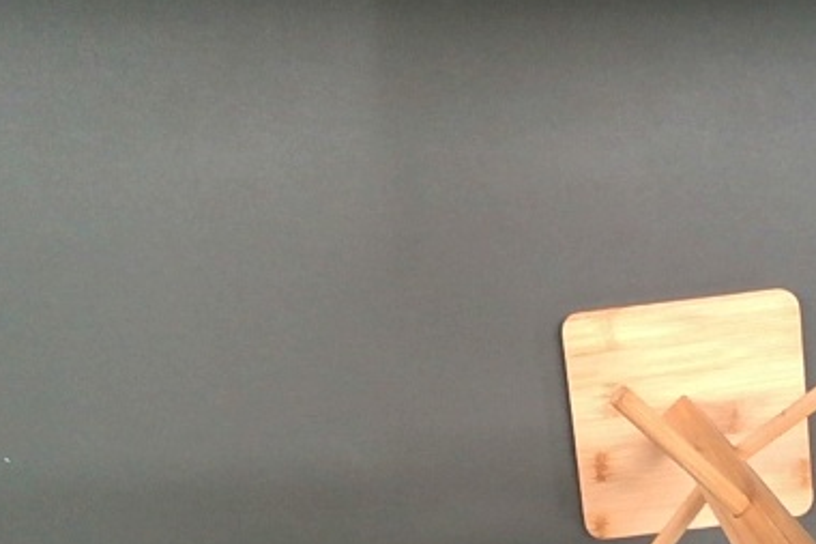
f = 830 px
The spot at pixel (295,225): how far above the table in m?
0.000
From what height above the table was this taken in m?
0.574
